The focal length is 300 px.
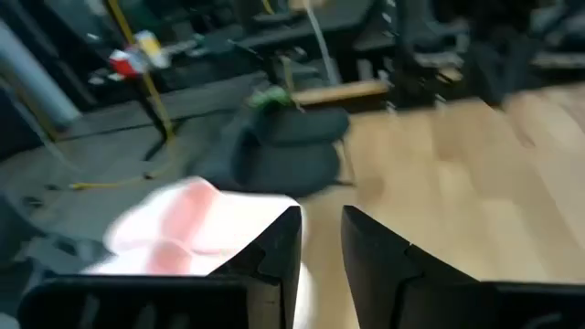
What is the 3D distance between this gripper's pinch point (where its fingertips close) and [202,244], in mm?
241

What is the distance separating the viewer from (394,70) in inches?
26.63

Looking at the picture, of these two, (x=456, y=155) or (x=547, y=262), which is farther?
(x=456, y=155)

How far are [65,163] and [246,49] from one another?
3116 mm

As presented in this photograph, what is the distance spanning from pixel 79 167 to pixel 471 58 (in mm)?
3566

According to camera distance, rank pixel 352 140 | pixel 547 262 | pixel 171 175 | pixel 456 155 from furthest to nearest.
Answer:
pixel 171 175, pixel 352 140, pixel 456 155, pixel 547 262

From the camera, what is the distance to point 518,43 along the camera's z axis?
320 millimetres

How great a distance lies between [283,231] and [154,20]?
12.634 ft

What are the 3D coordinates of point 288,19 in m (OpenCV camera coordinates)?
(-0.025, -0.544, 1.082)

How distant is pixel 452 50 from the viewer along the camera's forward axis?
1.170ft

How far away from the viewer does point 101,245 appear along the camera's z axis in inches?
53.83

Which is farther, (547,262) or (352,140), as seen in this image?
(352,140)

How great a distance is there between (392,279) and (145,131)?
3594 mm

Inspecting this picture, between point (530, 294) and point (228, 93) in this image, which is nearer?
point (530, 294)

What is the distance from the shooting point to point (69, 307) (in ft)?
0.113

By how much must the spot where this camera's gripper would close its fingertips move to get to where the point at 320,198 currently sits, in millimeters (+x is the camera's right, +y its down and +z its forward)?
(37, 39, 452)

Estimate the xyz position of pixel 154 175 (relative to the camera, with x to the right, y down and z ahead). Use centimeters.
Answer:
(-116.9, 6.0, 245.8)

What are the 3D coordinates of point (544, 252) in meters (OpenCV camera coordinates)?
(0.317, 0.108, 0.372)

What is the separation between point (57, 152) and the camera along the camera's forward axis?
3.402 m

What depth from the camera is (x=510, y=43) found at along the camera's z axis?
0.323 m

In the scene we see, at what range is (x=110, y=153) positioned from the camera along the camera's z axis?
9.955ft

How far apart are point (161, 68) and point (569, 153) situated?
2.366 meters

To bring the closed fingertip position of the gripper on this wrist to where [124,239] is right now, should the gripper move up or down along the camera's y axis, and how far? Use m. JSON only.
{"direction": "down", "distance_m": 0.058}

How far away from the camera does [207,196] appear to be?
0.370 metres

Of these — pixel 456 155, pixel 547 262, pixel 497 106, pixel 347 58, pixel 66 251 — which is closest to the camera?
pixel 497 106

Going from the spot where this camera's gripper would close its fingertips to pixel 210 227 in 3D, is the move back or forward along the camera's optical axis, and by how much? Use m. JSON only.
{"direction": "forward", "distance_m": 0.225}

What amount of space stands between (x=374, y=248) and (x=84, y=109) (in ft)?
17.104
